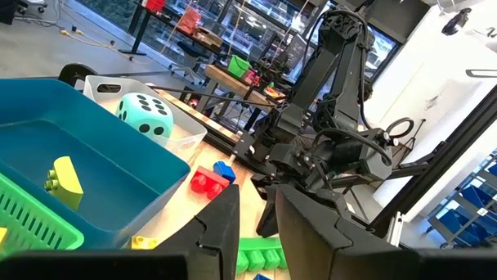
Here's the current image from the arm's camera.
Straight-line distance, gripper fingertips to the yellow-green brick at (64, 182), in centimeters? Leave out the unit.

26.4

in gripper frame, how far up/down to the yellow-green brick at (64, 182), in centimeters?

7.4 down

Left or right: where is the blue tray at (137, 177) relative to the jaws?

left

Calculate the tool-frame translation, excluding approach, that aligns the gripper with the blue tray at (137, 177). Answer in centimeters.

16.4 left and 12.3 down

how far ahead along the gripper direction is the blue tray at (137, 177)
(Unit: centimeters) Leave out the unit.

27.1

